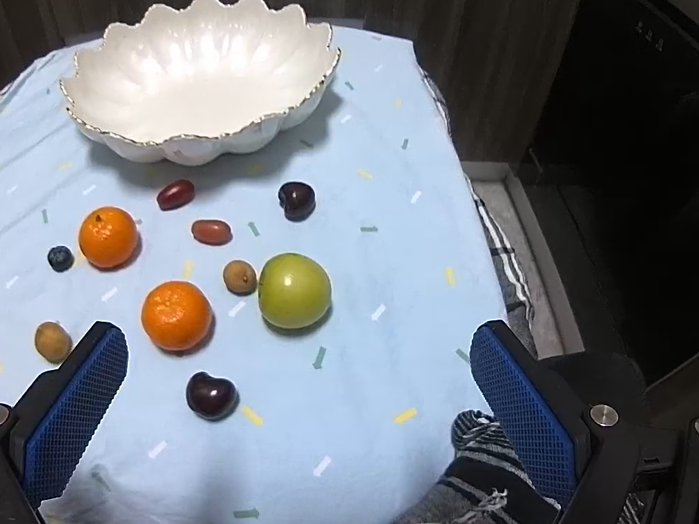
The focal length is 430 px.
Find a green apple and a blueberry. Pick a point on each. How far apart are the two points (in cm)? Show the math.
Green apple: at (293, 285), depth ~ 25.5 cm
Blueberry: at (59, 257), depth ~ 30.0 cm
Difference in the image plane ~ 18.7 cm
Depth difference = 30.0 - 25.5 = 4.5 cm
Straight-line distance = sqrt(difference in the image plane**2 + depth difference**2) = sqrt(18.7**2 + 4.5**2) = 19.2 cm
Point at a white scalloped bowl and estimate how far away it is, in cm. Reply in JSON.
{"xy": [202, 82], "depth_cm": 47.5}
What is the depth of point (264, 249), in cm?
32.2
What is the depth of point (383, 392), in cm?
24.3
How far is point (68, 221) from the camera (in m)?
0.337
